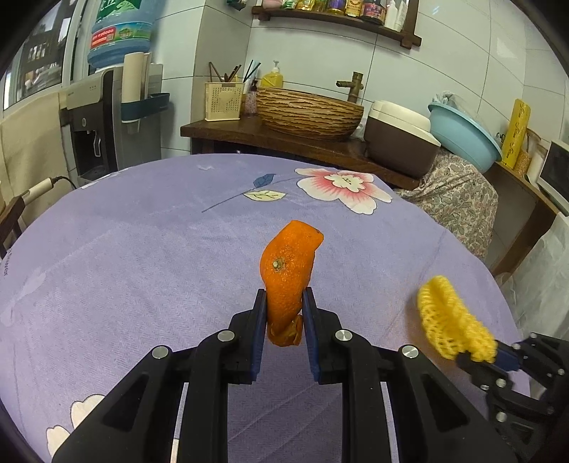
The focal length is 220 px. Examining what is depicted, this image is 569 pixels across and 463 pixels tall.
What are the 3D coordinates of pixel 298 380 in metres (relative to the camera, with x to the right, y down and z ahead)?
(0.009, 0.097, 0.128)

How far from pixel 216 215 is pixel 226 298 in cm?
10.3

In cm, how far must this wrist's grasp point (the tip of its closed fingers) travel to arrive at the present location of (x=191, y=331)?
7.6

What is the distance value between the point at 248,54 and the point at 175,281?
3.648 ft

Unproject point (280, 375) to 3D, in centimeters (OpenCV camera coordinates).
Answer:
(-0.4, 9.3, 12.9)

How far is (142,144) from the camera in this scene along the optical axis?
2.050 ft

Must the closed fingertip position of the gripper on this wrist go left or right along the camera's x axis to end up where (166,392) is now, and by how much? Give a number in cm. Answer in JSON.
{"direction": "left", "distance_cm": 4.0}

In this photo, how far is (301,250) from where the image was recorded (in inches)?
4.68

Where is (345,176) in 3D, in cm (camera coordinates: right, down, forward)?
(10.0, -10.5, 34.7)

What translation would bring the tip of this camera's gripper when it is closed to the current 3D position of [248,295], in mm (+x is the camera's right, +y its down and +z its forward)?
(-30, 10, 41)

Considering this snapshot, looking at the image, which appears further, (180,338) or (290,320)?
(180,338)

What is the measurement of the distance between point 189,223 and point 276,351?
0.507 feet

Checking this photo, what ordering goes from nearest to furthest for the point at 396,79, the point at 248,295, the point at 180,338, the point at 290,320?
1. the point at 290,320
2. the point at 180,338
3. the point at 248,295
4. the point at 396,79

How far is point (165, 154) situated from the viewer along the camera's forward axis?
763 millimetres

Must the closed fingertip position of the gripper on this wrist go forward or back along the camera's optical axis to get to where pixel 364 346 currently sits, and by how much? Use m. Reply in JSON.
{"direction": "back", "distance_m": 0.061}

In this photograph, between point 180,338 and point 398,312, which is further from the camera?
point 398,312

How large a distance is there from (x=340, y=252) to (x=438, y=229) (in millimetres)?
201

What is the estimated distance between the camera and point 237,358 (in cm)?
7.1

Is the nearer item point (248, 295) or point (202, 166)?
point (248, 295)

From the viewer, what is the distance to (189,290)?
0.534 feet

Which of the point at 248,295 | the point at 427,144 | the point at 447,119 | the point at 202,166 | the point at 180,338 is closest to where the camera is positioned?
the point at 180,338

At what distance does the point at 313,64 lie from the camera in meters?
0.751

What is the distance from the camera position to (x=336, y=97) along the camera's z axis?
823 mm

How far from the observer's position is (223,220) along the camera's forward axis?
227 mm

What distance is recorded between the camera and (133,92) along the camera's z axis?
417mm

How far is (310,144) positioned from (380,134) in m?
0.201

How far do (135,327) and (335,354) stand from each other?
5.77 inches
